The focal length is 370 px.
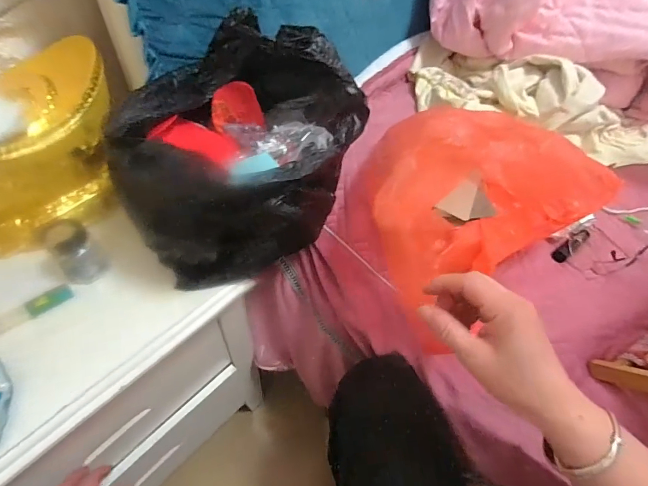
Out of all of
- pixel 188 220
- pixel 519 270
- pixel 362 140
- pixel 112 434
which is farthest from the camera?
pixel 362 140

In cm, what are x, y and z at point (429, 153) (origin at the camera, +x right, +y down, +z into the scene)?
(13.7, -11.6, 48.5)

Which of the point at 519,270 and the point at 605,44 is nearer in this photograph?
the point at 519,270

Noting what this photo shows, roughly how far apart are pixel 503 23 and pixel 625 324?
1.802 ft

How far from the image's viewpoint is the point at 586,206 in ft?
1.502

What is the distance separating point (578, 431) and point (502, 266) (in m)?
0.321

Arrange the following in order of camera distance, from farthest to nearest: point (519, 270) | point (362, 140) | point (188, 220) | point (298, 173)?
point (362, 140)
point (519, 270)
point (188, 220)
point (298, 173)

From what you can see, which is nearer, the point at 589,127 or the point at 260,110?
the point at 260,110

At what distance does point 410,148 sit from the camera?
0.503 meters

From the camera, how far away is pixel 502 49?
75.6 cm

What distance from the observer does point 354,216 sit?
1.816 ft

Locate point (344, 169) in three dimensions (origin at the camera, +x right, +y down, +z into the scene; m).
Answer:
(0.034, -0.119, 0.608)

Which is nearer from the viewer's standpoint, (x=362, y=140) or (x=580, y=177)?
(x=580, y=177)

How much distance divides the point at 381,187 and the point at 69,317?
0.409 m

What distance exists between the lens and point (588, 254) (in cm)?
56.2

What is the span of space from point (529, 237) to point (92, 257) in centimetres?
55.8

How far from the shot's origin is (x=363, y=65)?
2.447ft

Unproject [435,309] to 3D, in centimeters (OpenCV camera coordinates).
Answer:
(9.0, 5.4, 30.0)

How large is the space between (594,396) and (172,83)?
24.94 inches

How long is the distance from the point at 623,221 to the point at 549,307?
22.8 centimetres

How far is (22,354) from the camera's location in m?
0.417

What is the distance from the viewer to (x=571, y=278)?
534 mm

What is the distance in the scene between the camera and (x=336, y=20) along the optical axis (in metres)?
0.637
